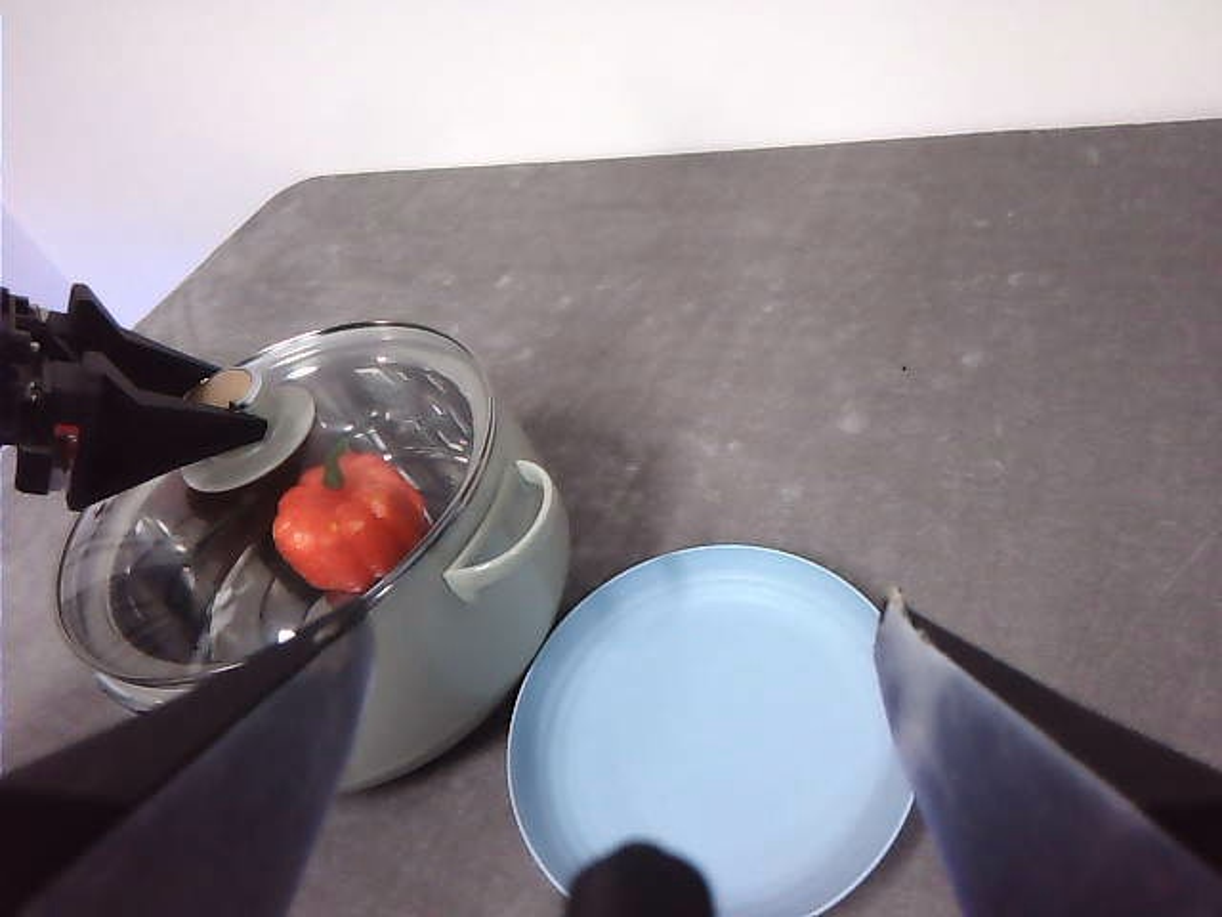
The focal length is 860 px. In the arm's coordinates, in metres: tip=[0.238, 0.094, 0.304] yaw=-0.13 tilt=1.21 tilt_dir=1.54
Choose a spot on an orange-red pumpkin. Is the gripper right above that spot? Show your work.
Orange-red pumpkin: at (348, 520)
Spot straight below the gripper: below the image
Offset right in the image ~ -0.198 m
Offset up in the image ~ 0.235 m
Image right, in the arm's axes = (cos(yaw), sin(yaw)) = (cos(-0.13), sin(-0.13)) = (0.992, -0.130)
Image up, in the arm's axes = (-sin(yaw), cos(yaw)) = (0.130, 0.992)
Move = offset right * image right + offset up * image up = -0.198 * (0.992, -0.130) + 0.235 * (0.130, 0.992) = (-0.166, 0.259) m
New position = tip + move = (0.238, 0.094) + (-0.166, 0.259) = (0.072, 0.353) m
Length of the move = sqrt((-0.166)**2 + 0.259**2) = 0.308 m
Lined up (within 0.02 m)? 0.308 >= 0.02, so no
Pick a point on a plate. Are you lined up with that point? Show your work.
Plate: at (716, 726)
Spot straight below the gripper: below the image
Offset right in the image ~ -0.020 m
Offset up in the image ~ 0.143 m
Image right, in the arm's axes = (cos(yaw), sin(yaw)) = (cos(-0.13), sin(-0.13)) = (0.992, -0.130)
Image up, in the arm's axes = (-sin(yaw), cos(yaw)) = (0.130, 0.992)
Move = offset right * image right + offset up * image up = -0.020 * (0.992, -0.130) + 0.143 * (0.130, 0.992) = (-0.001, 0.144) m
New position = tip + move = (0.238, 0.094) + (-0.001, 0.144) = (0.237, 0.238) m
Length of the move = sqrt((-0.001)**2 + 0.144**2) = 0.144 m
Lined up (within 0.02 m)? 0.144 >= 0.02, so no
